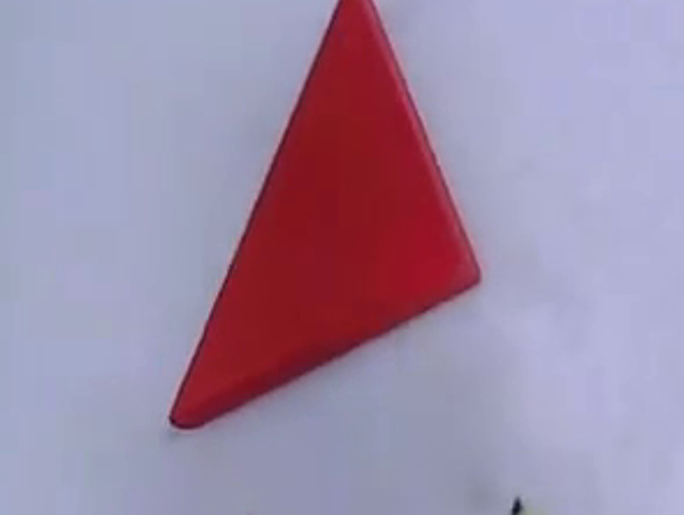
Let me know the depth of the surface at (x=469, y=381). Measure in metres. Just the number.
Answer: 0.187
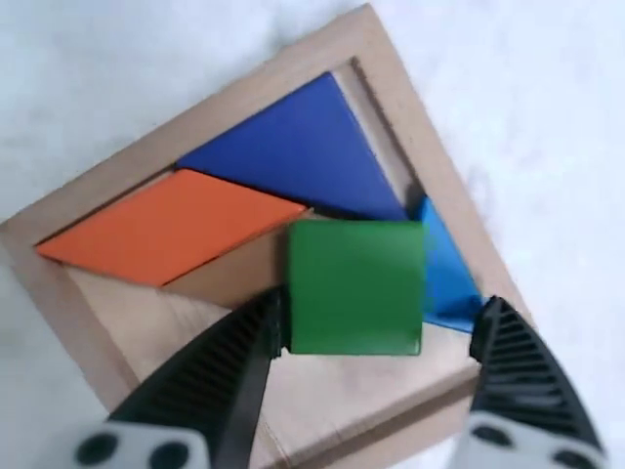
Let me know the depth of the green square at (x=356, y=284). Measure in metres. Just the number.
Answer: 0.129
